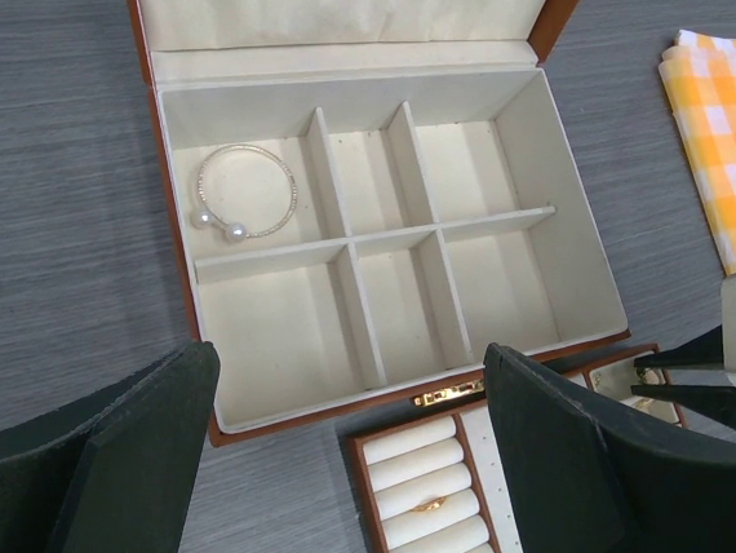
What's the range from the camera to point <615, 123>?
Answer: Its depth is about 40cm.
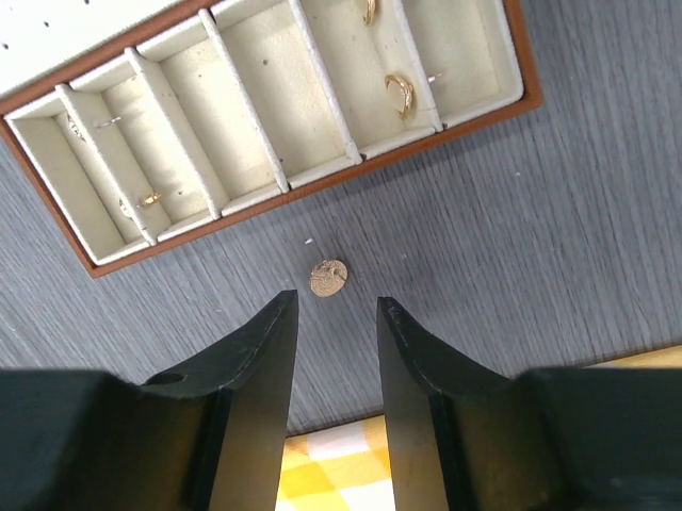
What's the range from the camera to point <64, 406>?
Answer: Its depth is about 3cm.
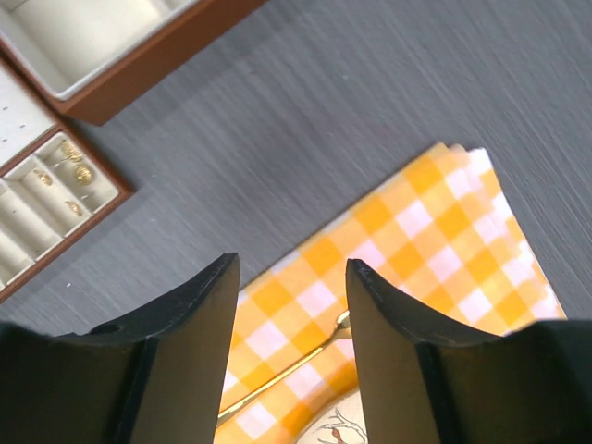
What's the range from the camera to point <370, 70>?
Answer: Its depth is about 28cm.
